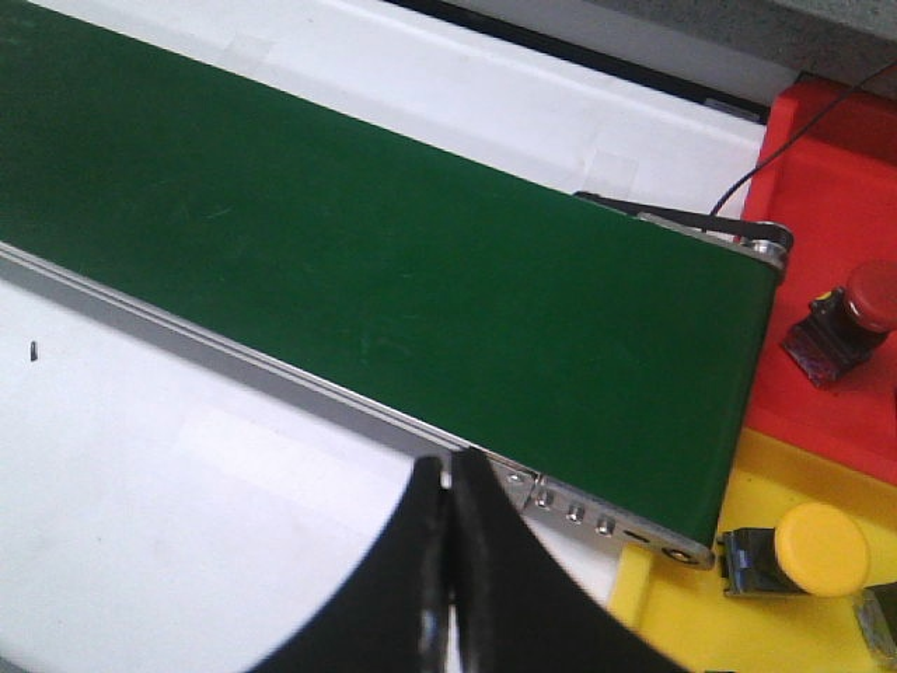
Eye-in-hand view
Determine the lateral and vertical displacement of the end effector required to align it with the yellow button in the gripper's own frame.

I'd say 0.150 m to the right and 0.112 m down.

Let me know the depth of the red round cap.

0.332 m.

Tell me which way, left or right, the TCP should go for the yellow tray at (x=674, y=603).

Right, as far as I can tell.

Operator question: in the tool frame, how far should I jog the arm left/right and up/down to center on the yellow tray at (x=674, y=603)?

The alignment correction needed for the yellow tray at (x=674, y=603) in the end effector's frame is 0.111 m to the right and 0.179 m down.

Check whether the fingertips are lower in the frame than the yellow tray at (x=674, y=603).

No.

